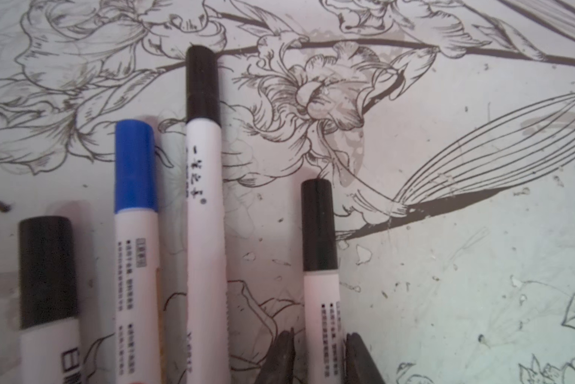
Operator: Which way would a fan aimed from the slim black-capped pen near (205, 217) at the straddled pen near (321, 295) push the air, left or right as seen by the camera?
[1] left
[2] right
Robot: 2
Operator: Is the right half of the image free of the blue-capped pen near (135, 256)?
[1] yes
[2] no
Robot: 1
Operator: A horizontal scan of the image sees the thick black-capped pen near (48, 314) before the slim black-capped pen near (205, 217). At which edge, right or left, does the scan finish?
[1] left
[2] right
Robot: 2
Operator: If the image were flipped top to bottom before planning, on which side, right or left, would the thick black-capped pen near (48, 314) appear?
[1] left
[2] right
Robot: 1
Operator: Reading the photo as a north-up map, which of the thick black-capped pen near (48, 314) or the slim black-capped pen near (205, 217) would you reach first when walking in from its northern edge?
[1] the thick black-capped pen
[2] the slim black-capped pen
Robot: 2
